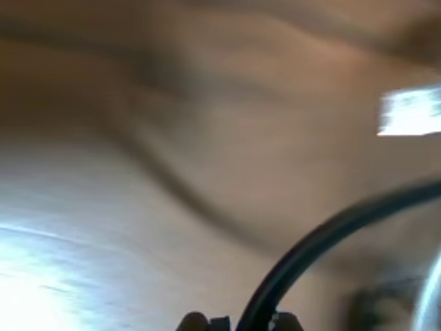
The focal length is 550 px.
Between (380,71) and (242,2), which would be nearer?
(242,2)

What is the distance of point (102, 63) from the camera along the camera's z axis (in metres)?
0.120

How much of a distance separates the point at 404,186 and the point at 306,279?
43 mm

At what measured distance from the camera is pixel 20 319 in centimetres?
12.8

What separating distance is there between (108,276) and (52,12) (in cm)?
6.2

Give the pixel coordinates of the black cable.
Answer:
[374,210]

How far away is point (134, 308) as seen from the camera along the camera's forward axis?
0.461 feet

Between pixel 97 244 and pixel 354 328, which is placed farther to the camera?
pixel 354 328

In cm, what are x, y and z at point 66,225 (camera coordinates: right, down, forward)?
(-3.5, 1.4, 12.7)

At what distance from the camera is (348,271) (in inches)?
6.75

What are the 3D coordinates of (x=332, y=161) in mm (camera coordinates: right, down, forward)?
(32, -1, 156)

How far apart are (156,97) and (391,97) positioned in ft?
0.237

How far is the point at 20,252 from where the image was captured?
4.87 inches

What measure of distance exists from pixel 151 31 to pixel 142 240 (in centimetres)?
5.0

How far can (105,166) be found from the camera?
12.7 centimetres

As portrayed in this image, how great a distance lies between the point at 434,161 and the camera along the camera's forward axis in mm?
175

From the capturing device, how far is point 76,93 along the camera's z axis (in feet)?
0.393

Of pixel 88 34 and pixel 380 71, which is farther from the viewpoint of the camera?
pixel 380 71
